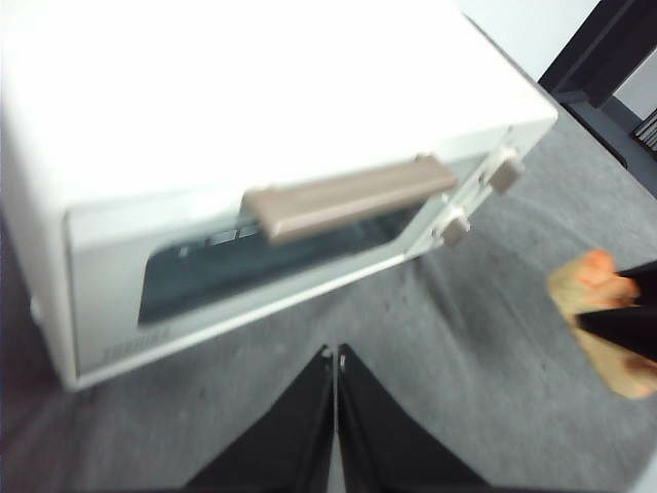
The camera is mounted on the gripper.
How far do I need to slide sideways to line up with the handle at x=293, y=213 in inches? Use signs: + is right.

-0.9

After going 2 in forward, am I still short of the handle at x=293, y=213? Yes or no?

Yes.

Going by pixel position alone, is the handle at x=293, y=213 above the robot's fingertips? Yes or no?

Yes.

